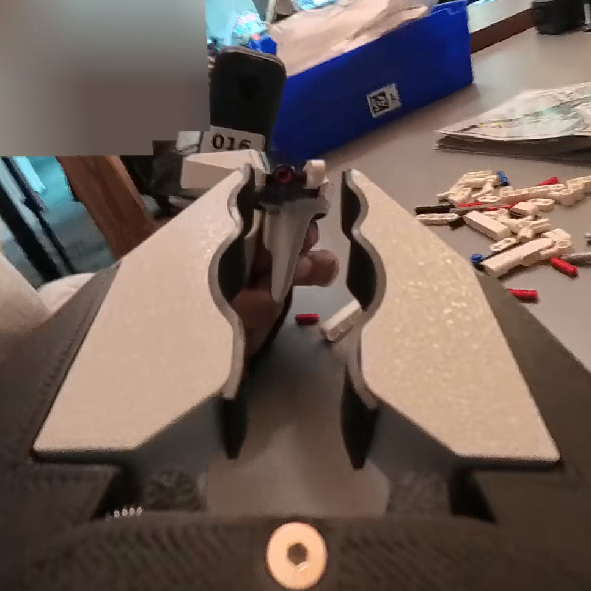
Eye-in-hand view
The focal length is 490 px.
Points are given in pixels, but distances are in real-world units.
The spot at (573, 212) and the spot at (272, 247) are 7.6 in apart.
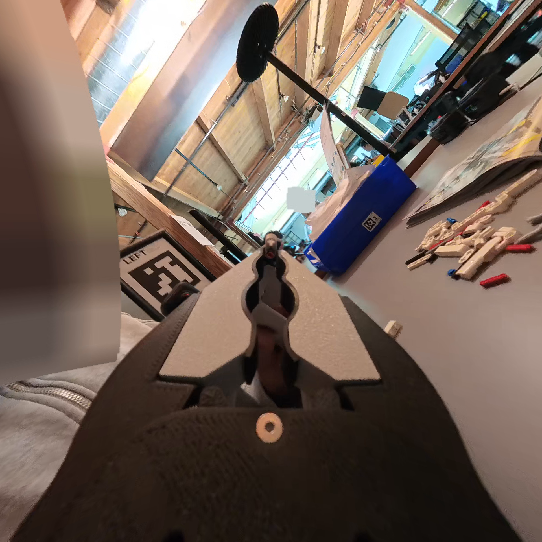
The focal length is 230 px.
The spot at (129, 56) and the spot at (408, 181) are 88.8 in apart.
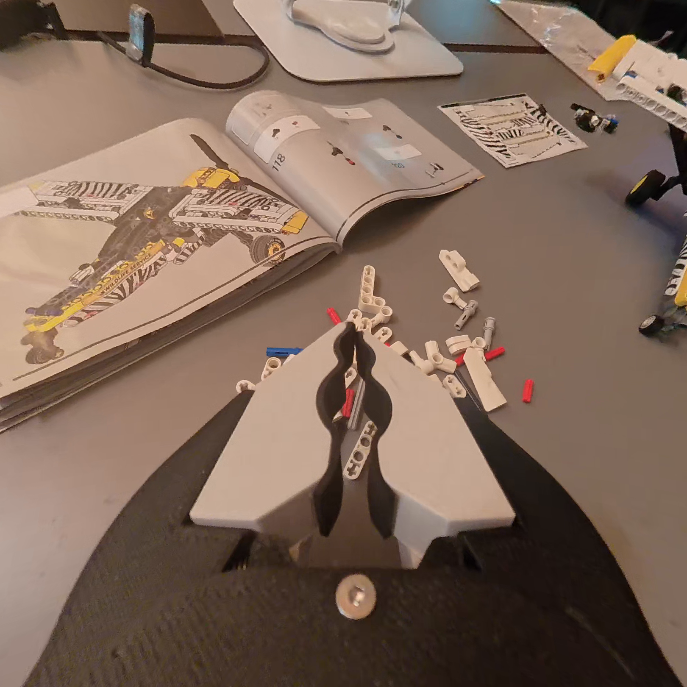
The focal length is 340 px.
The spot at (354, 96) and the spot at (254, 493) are 15.0 in apart.
